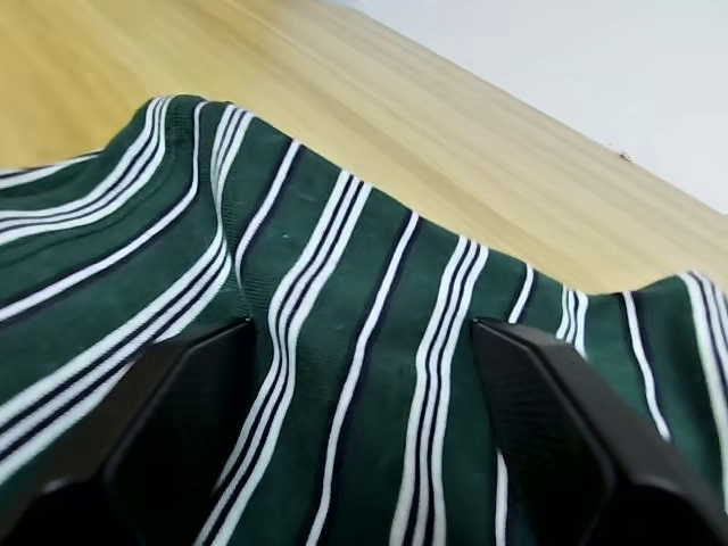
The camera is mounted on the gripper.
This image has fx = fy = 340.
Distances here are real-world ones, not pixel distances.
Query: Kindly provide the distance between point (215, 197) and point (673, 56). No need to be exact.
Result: It's about 58 cm.
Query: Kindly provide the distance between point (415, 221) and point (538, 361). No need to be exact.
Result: It's about 8 cm.
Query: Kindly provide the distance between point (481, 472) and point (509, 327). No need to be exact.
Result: It's about 4 cm.
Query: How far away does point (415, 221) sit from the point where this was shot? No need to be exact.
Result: 14 cm or so.
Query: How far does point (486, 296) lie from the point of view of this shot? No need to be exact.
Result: The camera is 12 cm from point (486, 296).
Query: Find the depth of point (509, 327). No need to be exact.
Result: About 8 cm.
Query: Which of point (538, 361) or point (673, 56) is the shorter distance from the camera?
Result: Point (538, 361) is closer to the camera.
